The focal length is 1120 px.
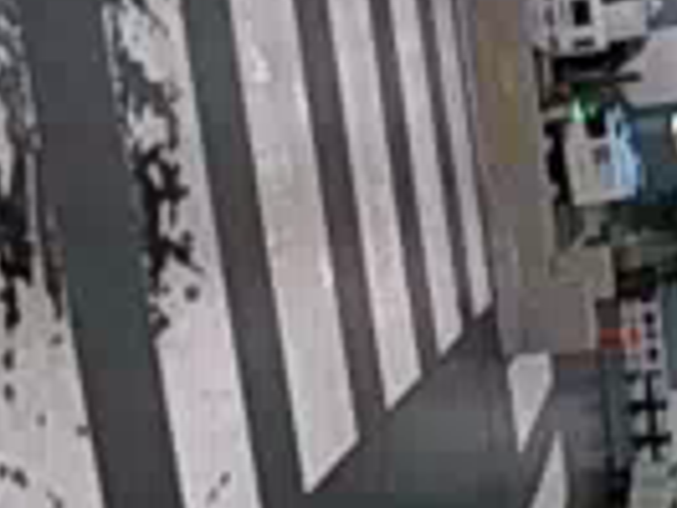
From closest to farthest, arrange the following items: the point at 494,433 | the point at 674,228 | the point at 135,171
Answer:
the point at 135,171 < the point at 494,433 < the point at 674,228

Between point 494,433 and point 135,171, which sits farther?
point 494,433

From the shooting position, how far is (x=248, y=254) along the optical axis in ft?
9.854

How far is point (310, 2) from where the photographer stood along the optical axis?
12.245 feet

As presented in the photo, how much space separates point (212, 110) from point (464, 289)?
2999 mm

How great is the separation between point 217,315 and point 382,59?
211.6cm

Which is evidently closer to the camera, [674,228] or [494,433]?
[494,433]

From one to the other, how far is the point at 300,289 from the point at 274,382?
384 millimetres

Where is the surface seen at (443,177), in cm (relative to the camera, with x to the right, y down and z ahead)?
(52.8, -38.0, 551.5)

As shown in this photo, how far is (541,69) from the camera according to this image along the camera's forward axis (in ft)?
29.966

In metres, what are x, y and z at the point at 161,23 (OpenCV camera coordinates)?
(-0.408, -0.538, 2.646)

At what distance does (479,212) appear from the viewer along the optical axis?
633.9cm

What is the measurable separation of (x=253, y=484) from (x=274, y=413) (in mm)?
243

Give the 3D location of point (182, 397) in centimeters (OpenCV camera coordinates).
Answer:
(-34.8, 32.5, 253.5)

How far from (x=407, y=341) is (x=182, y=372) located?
1.999 m

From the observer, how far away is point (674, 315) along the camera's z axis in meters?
13.877

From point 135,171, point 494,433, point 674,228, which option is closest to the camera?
point 135,171

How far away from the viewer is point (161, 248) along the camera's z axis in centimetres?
251.1

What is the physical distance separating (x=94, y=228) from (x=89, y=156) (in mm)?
146

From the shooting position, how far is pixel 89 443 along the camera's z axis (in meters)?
2.142

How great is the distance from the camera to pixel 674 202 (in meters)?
13.807

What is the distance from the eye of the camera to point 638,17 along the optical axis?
939.5 cm
